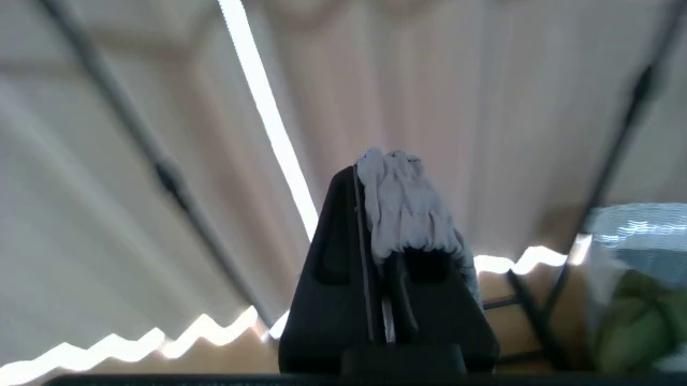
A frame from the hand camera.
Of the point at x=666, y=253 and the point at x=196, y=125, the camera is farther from the point at x=666, y=253.
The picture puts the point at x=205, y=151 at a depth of 75.1cm.
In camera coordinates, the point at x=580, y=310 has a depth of 104.8cm.
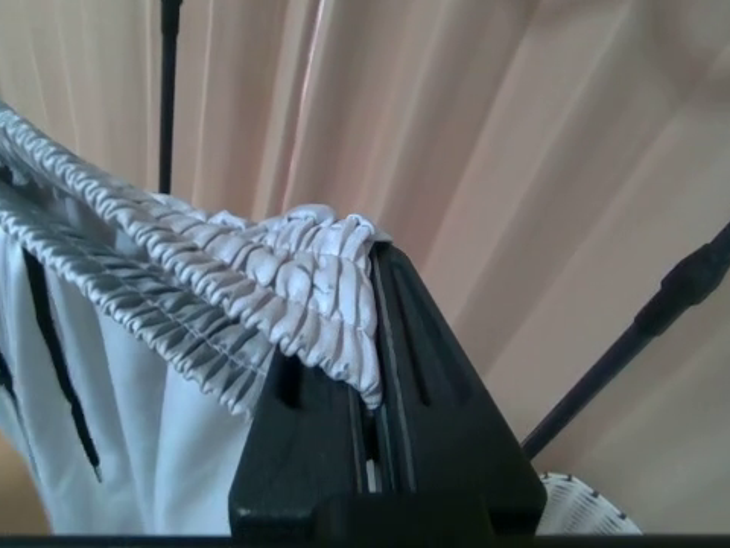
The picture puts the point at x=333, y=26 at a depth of 71.0cm.
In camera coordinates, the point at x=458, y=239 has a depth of 78.4cm.
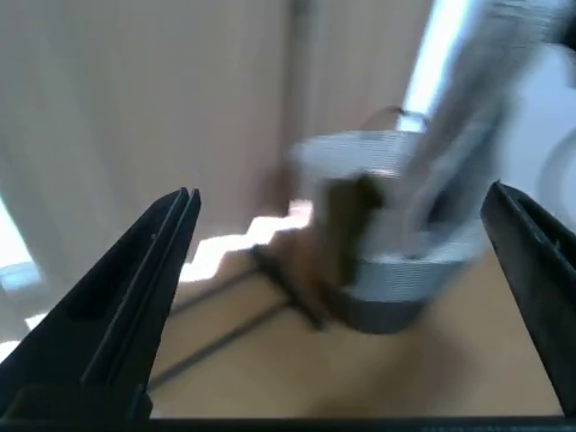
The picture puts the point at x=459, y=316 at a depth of 118.5cm.
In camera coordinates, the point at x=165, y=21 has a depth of 78.6cm.
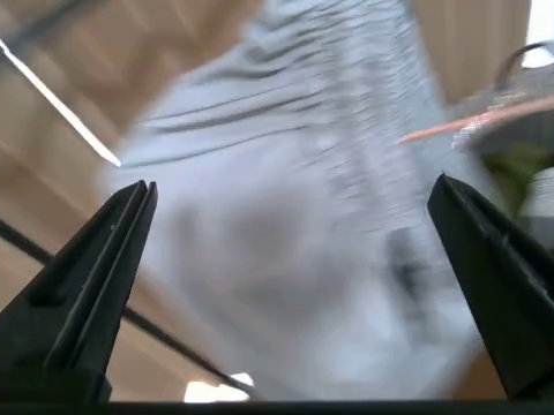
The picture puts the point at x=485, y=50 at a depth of 128.2cm.
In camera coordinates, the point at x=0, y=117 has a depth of 59.6cm.
